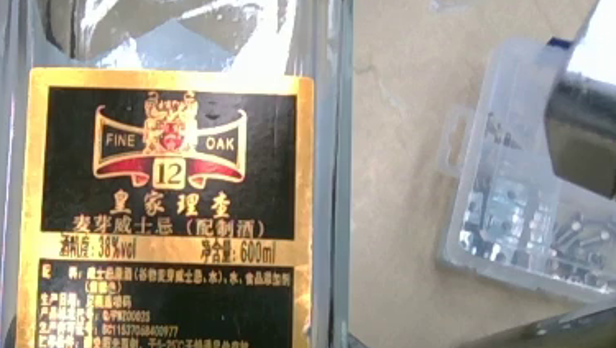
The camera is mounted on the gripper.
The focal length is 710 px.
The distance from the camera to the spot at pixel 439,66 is 46.5 centimeters.
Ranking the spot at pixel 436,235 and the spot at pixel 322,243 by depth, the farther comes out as the spot at pixel 436,235.
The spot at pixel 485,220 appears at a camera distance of 42.1 centimeters.
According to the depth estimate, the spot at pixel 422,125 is 45.0 centimeters from the camera.
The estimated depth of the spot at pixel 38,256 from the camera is 10.0 centimeters.
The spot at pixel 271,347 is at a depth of 10.4 centimeters.
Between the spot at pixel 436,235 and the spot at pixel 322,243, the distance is 32.9 centimeters.
